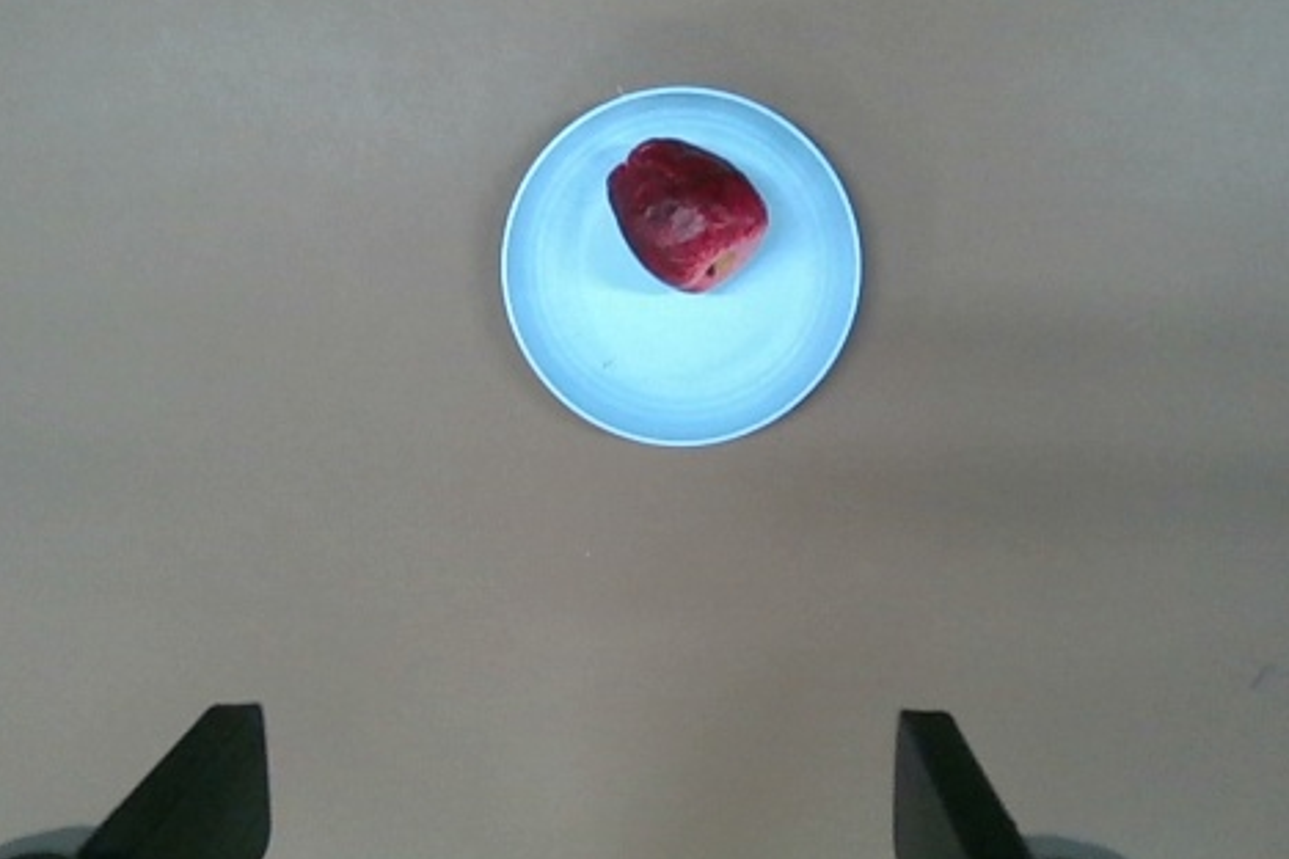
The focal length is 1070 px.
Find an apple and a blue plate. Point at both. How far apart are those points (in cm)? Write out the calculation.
Apple: pixel (689, 213), depth ≈ 54.2 cm
Blue plate: pixel (659, 364), depth ≈ 62.2 cm
Offset across the image ≈ 7.8 cm
Depth offset = 62.2 − 54.2 = 8.0 cm
Total distance = √(offset across the image² + depth offset²) = √(7.8² + 8.0²) = 11.2 cm
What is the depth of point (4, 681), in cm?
68.9
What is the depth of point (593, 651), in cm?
66.2
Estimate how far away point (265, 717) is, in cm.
68.4
